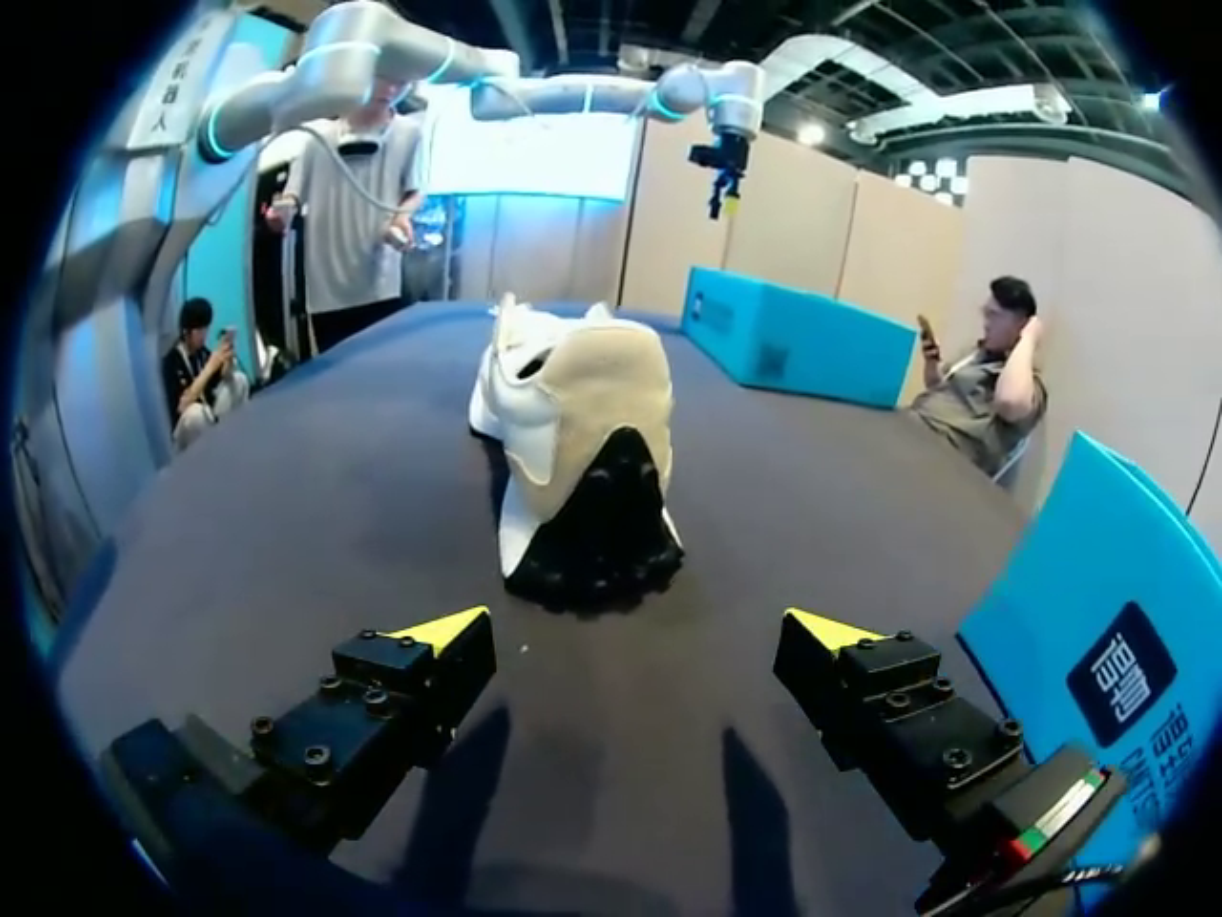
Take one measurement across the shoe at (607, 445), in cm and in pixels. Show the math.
Physical span ≈ 7.2 cm
Endpoints: (505, 452), (669, 441)
Apparent span = √((669 - 505)² + (452 - 441)²) = 164 px
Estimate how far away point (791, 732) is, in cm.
13.1
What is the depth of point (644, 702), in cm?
14.1
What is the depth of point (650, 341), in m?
0.151
